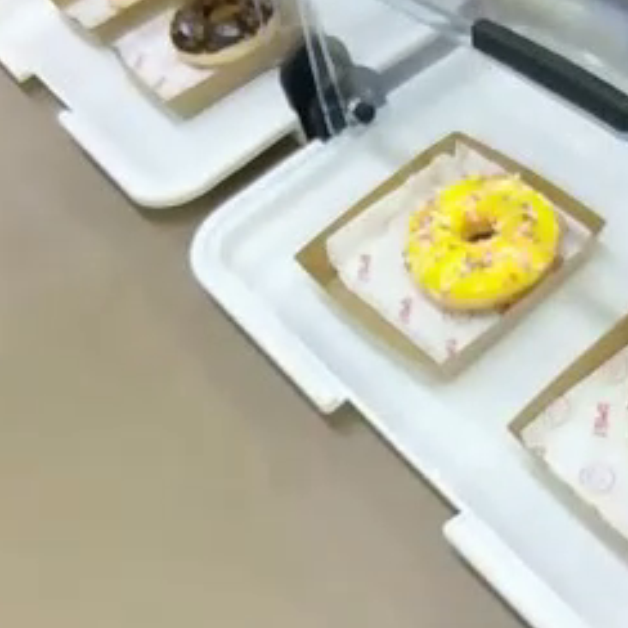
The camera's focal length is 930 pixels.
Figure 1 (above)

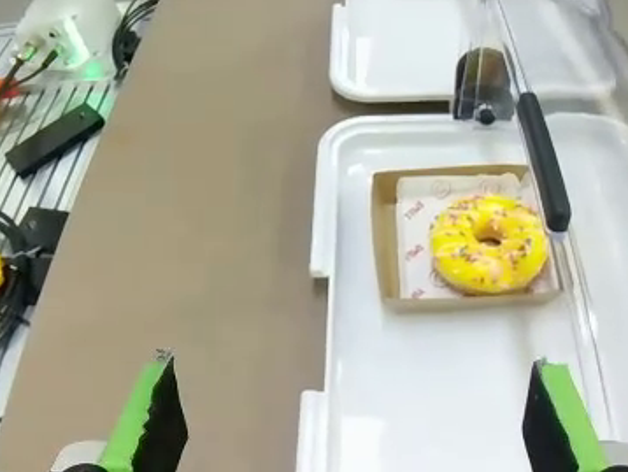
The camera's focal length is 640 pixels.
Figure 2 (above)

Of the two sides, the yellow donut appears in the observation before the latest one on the right.
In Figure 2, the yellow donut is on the right.
